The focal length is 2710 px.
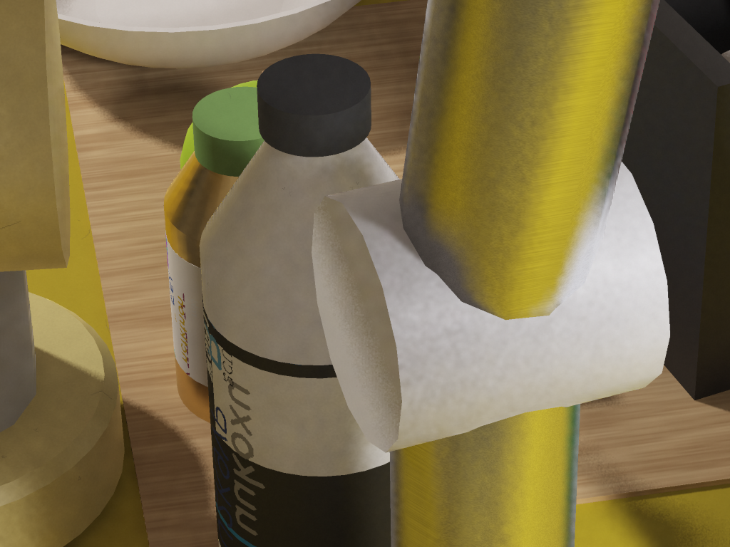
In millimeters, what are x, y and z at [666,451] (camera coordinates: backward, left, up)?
(-853, -95, -56)

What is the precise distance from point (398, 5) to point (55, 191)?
353 mm

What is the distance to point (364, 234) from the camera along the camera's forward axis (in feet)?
1.93

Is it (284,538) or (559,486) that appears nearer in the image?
(559,486)

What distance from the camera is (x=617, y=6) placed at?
0.52 metres

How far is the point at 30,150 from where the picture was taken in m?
0.73

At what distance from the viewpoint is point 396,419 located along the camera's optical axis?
594 mm

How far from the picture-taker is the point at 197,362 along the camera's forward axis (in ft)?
2.81

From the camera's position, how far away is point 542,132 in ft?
1.77

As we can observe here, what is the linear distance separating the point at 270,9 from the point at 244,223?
35.1 centimetres

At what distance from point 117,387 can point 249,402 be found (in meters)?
0.10

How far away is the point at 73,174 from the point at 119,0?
0.11 meters

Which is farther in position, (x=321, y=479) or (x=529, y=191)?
(x=321, y=479)

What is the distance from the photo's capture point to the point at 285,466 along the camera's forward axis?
751mm

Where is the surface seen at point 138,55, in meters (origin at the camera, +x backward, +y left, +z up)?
(-0.994, 0.083, 0.080)

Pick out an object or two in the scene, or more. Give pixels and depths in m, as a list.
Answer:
- bottle (274,326): 0.723 m

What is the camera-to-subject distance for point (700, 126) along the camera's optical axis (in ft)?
2.69

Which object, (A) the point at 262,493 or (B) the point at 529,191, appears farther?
(A) the point at 262,493
